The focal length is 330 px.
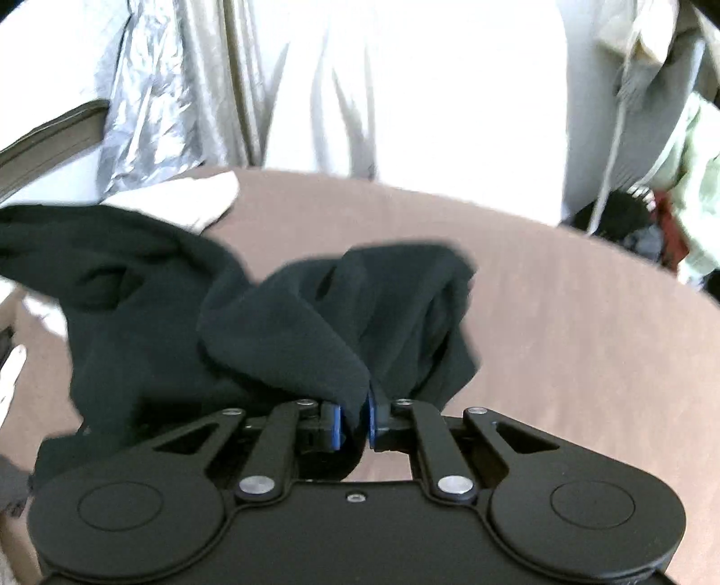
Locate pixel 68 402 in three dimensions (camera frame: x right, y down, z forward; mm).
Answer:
(-302, 91, 268)

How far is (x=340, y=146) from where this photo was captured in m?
0.751

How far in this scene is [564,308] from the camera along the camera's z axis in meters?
0.346

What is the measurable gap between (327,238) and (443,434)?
1.353 feet

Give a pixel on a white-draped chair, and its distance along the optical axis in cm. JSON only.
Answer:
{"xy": [428, 99], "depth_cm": 61.8}

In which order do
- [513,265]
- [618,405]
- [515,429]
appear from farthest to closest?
[513,265] → [618,405] → [515,429]

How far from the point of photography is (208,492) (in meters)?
0.054

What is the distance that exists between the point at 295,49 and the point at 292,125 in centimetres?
21.2

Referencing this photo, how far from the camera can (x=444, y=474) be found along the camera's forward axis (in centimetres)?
6.2

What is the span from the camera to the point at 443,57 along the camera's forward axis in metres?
0.568

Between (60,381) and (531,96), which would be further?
(531,96)

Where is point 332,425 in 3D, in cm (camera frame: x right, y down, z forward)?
(-0.5, 3.1, 9.8)

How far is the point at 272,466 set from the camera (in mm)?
66

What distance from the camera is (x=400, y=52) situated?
0.575m

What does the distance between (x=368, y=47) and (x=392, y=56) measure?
0.205 feet

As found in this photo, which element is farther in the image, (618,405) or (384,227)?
(384,227)

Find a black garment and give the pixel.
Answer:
[279,324]

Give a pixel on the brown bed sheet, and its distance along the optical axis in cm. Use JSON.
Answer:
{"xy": [563, 338], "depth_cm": 31.3}

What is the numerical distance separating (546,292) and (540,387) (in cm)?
15.0

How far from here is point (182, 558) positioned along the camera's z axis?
3.7 centimetres
